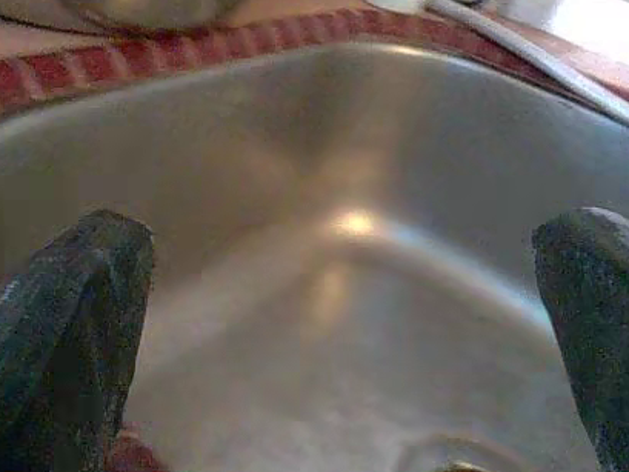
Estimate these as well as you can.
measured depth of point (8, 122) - 20 cm
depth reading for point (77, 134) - 23 cm
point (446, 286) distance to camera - 40 cm
